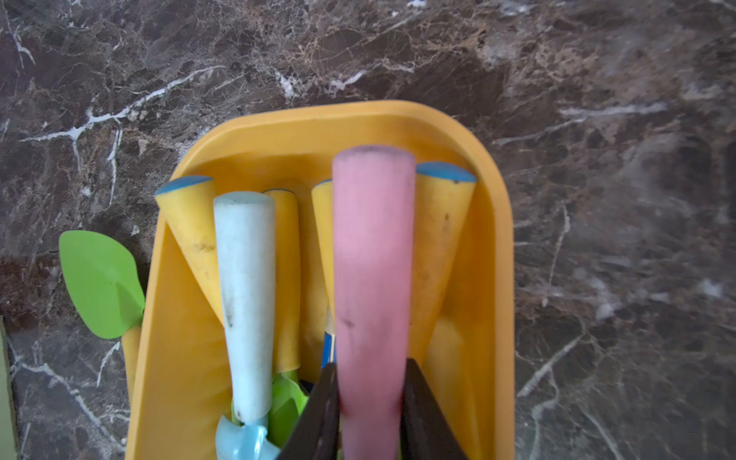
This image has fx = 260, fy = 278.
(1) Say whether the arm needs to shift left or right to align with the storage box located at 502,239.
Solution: right
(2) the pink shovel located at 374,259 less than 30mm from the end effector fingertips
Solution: no
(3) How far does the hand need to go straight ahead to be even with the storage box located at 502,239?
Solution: about 0.6in
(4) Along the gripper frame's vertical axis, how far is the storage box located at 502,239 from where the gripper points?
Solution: up: 1.8in
